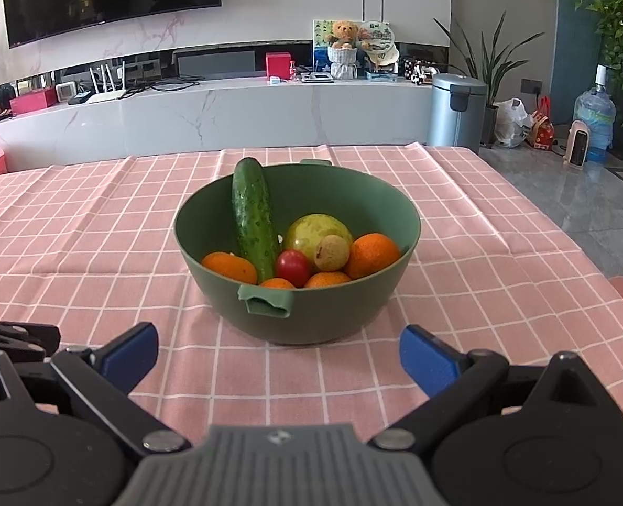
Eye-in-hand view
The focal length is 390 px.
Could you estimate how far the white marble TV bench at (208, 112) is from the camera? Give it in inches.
It's 64.8 inches away.
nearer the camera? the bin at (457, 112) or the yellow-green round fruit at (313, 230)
The closer one is the yellow-green round fruit.
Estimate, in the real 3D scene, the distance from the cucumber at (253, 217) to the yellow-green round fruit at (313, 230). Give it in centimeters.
Around 5.1 centimeters.
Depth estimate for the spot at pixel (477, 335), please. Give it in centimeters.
30.3 centimeters.
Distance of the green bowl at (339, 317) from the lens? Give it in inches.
About 10.1 inches.
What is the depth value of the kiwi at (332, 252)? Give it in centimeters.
It's about 29.0 centimeters away.
